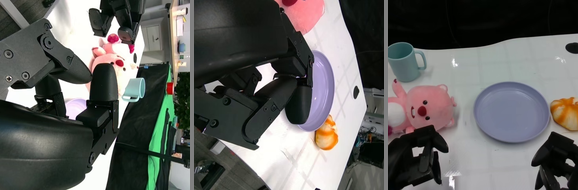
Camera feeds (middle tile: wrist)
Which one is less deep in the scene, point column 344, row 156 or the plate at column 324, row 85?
The plate at column 324, row 85.

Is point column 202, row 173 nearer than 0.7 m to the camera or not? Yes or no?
No.

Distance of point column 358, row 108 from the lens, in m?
0.760 m.

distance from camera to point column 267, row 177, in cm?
34.1 cm.

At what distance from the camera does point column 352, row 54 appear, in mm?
629 mm.

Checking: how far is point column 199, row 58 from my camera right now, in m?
0.058 m.

